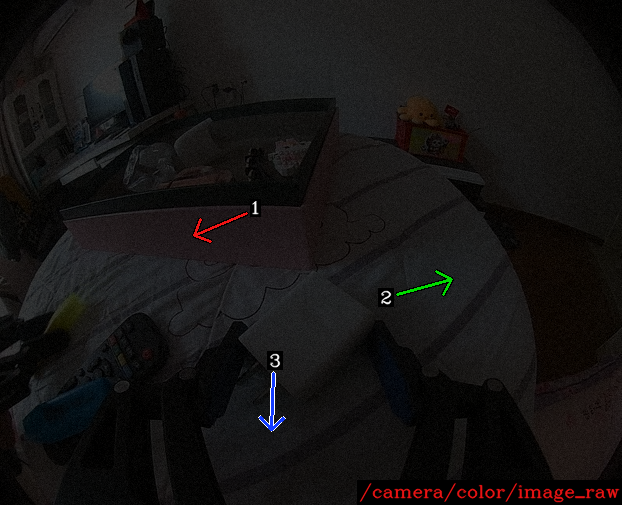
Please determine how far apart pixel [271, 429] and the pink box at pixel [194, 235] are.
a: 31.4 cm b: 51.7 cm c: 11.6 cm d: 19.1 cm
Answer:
c
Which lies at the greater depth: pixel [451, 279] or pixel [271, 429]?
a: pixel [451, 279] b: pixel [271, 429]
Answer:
a
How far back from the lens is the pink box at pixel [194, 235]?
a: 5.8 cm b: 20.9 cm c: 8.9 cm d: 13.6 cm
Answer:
d
